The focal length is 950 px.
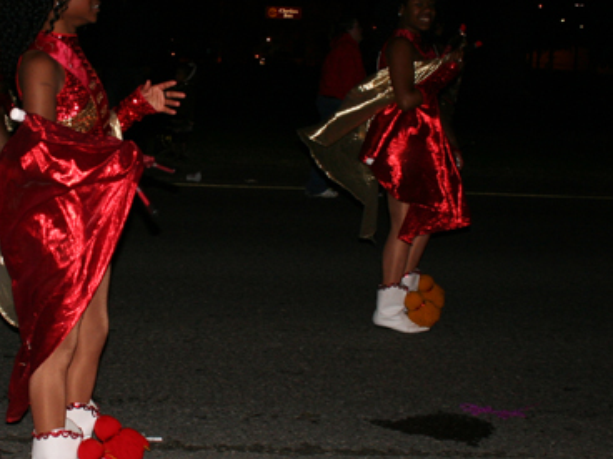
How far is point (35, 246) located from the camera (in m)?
2.99

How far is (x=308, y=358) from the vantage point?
478 centimetres

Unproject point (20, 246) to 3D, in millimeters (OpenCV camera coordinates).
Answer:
(-920, 59, 3003)

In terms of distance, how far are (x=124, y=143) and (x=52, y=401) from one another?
2.85 feet

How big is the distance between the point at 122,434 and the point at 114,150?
0.98m

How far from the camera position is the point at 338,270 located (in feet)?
21.9

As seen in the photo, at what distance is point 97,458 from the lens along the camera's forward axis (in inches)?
122

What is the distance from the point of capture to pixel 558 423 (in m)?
4.14

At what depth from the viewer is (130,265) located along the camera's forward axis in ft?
21.3

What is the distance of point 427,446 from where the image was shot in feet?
12.5

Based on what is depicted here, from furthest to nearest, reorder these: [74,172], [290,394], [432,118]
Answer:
[432,118] → [290,394] → [74,172]

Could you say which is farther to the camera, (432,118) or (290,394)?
(432,118)

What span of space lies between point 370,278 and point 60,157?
3759 millimetres

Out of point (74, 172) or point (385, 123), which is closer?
point (74, 172)

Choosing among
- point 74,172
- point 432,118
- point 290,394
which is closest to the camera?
point 74,172

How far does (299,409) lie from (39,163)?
1.72 meters

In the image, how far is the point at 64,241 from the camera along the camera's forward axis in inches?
118

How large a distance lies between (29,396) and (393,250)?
8.48 ft

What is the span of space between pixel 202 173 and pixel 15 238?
26.7ft

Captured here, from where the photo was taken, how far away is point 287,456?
11.9 feet

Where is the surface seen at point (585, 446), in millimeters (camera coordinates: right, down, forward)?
(1057, 830, 3909)

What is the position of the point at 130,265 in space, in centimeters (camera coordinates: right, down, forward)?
(-121, 25, 649)
